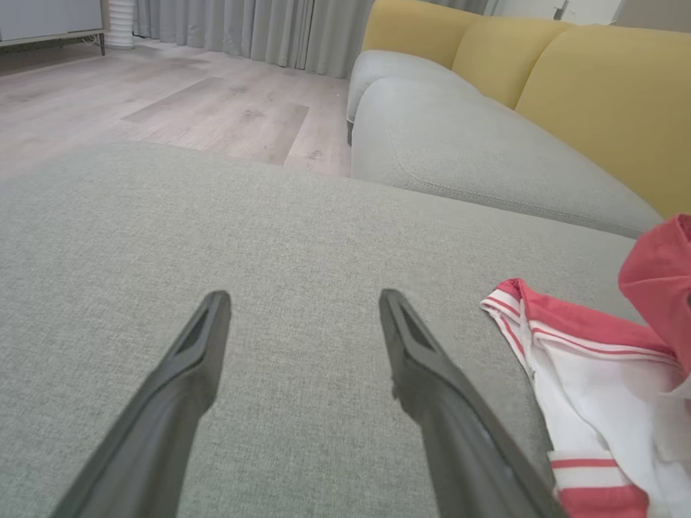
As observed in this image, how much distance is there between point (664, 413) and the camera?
213 mm

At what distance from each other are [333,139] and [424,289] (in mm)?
1702

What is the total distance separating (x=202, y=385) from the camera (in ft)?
0.246

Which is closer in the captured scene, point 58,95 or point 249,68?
point 58,95

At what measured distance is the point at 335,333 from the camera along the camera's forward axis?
238 millimetres

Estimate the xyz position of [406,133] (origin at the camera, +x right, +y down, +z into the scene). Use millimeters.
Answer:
(128, -269, 830)

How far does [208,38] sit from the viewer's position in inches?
133.34

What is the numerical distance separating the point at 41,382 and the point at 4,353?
32mm

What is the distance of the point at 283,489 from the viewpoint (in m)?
0.163

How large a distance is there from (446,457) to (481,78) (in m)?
2.299

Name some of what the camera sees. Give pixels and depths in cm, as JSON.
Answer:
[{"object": "yellow backrest", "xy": [657, 93], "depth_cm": 92.8}, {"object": "garment", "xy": [611, 394], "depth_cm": 22.4}]

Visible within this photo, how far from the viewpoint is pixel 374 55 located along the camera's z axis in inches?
88.16

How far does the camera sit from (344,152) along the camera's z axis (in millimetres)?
1771

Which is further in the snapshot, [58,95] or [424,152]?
[58,95]

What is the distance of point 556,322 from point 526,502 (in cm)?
23.2

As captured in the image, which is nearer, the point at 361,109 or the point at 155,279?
the point at 155,279

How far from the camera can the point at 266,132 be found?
5.782 ft

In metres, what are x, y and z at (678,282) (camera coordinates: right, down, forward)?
(0.166, 0.012, 0.199)
